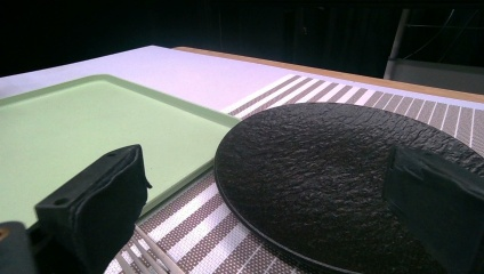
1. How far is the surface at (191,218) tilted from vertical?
88 deg.
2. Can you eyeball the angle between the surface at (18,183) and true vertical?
87 deg.
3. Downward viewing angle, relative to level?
30 deg.
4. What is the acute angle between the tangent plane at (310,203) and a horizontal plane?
4 deg.
